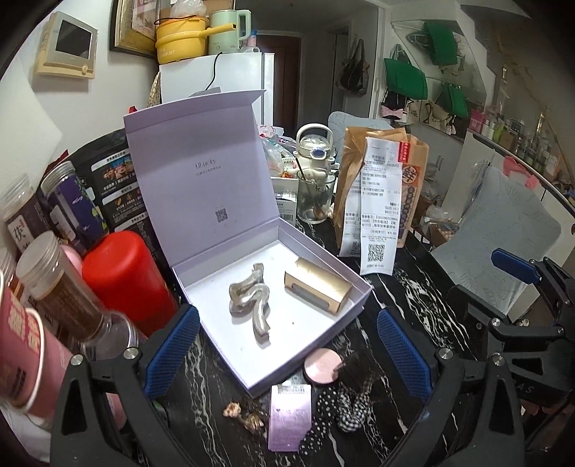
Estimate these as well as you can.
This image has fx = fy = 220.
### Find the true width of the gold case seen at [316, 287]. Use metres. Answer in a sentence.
The gold case seen at [316, 287] has a width of 0.058 m.

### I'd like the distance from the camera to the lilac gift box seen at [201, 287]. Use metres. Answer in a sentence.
The lilac gift box seen at [201, 287] is at a depth of 0.351 m.

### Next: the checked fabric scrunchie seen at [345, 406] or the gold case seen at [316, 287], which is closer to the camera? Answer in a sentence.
The nearer to the camera, of the checked fabric scrunchie seen at [345, 406] and the gold case seen at [316, 287], is the checked fabric scrunchie.

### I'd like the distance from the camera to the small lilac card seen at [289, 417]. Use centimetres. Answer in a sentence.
In this image, the depth of the small lilac card seen at [289, 417] is roughly 19.9 cm.

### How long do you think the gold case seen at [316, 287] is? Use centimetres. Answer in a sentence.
The estimated length of the gold case seen at [316, 287] is 10.1 cm.

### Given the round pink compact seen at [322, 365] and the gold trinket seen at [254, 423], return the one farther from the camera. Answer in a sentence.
As for the round pink compact seen at [322, 365] and the gold trinket seen at [254, 423], the farther away is the round pink compact.

